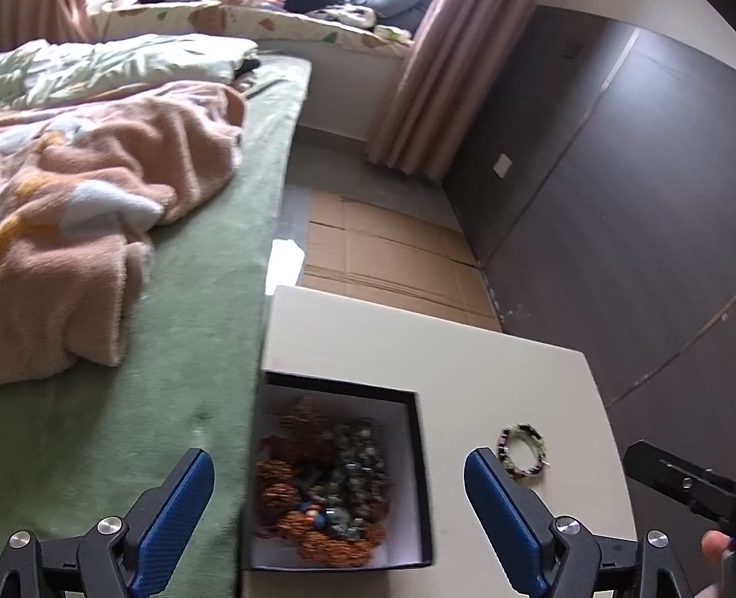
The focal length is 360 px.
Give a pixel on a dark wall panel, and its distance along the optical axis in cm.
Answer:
[623, 212], 74.8 cm

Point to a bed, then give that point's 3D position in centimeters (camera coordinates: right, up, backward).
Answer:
[196,322], at (-14.1, -1.6, -26.9)

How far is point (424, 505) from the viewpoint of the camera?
0.587 ft

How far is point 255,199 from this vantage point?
426 mm

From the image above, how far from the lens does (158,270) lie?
0.944ft

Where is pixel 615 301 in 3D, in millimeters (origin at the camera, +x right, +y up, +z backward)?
(625, 20, -741)

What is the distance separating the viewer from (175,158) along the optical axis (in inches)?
13.34

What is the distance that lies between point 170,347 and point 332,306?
6.05 inches

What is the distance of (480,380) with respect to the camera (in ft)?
1.13

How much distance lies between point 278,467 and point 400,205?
4.664 feet

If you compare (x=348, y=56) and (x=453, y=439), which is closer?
(x=453, y=439)

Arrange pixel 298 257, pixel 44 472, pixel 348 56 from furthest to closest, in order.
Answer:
pixel 348 56, pixel 298 257, pixel 44 472

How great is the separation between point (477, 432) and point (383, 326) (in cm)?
13.4

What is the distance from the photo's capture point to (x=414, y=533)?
17.6 centimetres

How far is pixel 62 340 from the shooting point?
0.569 feet

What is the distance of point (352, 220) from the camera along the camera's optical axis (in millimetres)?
1289

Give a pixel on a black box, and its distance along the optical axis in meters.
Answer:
(417, 471), 0.196 meters

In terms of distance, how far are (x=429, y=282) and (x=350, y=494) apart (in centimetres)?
103.6

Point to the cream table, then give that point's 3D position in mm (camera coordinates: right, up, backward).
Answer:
(478, 367), at (116, -69, -354)

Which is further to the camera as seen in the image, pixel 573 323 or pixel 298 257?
pixel 298 257

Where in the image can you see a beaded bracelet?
(523,450)

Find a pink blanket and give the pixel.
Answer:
(44, 205)

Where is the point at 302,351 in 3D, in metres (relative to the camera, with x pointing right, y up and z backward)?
(-0.054, -0.043, -0.289)
